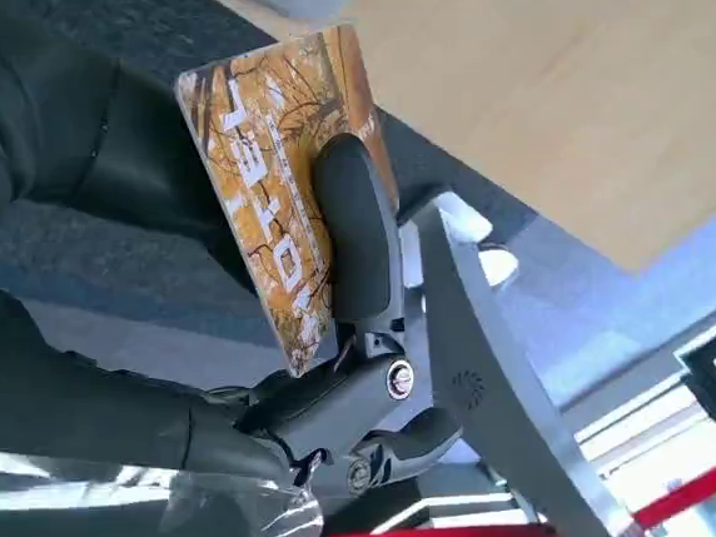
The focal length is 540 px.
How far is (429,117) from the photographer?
307 mm

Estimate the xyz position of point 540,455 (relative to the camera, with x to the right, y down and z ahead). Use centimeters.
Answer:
(36.2, 37.1, 106.3)

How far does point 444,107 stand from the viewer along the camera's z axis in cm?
30.5

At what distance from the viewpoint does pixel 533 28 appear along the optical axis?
285 mm

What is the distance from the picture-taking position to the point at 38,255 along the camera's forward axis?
3.822 ft

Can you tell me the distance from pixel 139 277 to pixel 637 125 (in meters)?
1.200

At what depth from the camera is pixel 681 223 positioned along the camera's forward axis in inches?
19.49

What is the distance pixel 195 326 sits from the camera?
5.010ft

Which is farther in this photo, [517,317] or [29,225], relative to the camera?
[517,317]

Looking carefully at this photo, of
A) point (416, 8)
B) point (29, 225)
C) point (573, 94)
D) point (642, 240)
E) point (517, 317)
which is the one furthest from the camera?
point (517, 317)

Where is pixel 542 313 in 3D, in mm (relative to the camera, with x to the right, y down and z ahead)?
(748, 183, 2184)

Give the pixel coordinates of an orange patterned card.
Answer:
[268,179]

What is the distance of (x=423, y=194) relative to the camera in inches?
55.57

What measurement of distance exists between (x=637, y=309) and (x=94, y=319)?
7.326ft

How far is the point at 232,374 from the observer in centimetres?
177.2

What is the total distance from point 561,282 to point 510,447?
1.089m

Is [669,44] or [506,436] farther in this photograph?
[506,436]

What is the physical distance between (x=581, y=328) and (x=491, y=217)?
1.115 m
